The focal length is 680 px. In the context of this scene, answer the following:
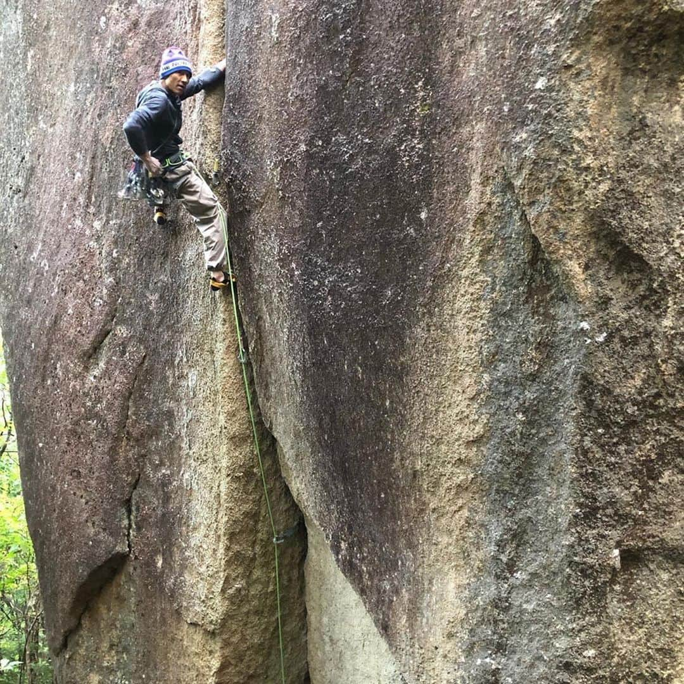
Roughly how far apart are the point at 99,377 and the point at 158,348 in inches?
26.7

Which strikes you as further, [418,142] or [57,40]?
[57,40]

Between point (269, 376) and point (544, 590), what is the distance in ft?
6.62

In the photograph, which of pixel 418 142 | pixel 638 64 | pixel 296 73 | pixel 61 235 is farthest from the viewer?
pixel 61 235

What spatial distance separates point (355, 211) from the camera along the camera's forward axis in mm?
3273

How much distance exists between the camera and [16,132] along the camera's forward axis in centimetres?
617

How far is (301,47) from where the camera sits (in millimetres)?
3553

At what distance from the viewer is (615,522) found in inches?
102

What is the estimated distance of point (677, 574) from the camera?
8.58ft

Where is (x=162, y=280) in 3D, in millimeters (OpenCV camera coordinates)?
(-1236, -425, 4691)

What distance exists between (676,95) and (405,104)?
109 cm

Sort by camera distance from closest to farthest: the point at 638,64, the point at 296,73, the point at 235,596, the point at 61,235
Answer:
the point at 638,64 < the point at 296,73 < the point at 235,596 < the point at 61,235

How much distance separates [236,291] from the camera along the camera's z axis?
431 cm

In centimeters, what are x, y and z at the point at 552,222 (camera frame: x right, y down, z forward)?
(79, -45, 256)

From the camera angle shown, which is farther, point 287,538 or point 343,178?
point 287,538

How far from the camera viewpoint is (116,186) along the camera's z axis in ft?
16.4

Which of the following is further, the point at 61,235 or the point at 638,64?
the point at 61,235

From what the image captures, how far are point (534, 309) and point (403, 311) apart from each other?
61 centimetres

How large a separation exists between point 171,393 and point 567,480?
285 centimetres

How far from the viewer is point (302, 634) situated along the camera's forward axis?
482 centimetres

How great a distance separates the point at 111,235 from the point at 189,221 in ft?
2.83

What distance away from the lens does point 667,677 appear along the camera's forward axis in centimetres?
261

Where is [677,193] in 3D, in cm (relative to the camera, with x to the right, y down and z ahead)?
(121, -53, 245)
